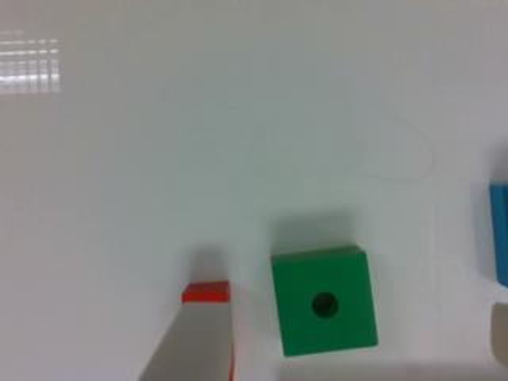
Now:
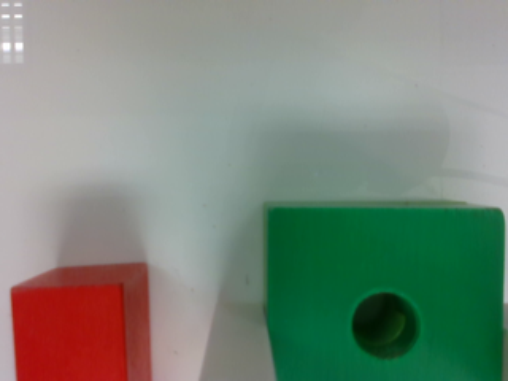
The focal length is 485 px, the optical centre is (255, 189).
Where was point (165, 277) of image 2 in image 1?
[237, 287]
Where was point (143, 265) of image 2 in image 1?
[227, 282]
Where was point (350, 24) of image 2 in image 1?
[317, 173]
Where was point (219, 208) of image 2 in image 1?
[260, 256]
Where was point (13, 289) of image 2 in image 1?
[182, 294]
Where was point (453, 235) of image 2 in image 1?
[355, 270]
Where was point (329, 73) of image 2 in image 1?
[308, 194]
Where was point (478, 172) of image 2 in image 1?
[377, 237]
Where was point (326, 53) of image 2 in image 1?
[306, 185]
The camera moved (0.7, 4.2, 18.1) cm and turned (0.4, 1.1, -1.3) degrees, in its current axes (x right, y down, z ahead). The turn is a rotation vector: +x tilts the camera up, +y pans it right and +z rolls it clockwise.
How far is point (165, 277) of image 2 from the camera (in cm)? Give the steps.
In image 1: (237, 287)
Lens distortion: small
Corrected for the turn = (237, 287) rotated by (-0.4, -1.1, 1.3) degrees = (225, 290)
Shift in x = 225 - 165 = 60 px
Pixels from centre = 225 - 255 = -30 px
Depth = (focal length * move right - pixels from centre * move ahead) / shift = (485 * 0.7 - (-30) * 18.1) / 60 = (339.5 - (-543)) / 60 = 882.5 / 60 = 14.7 cm
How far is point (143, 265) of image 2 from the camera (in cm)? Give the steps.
In image 1: (227, 282)
Lens distortion: small
Corrected for the turn = (227, 282) rotated by (-0.4, -1.1, 1.3) degrees = (215, 285)
Shift in x = 215 - 143 = 72 px
Pixels from centre = 215 - 255 = -40 px
Depth = (focal length * move right - pixels from centre * move ahead) / shift = (485 * 0.7 - (-40) * 18.1) / 72 = (339.5 - (-724)) / 72 = 1063.5 / 72 = 14.8 cm
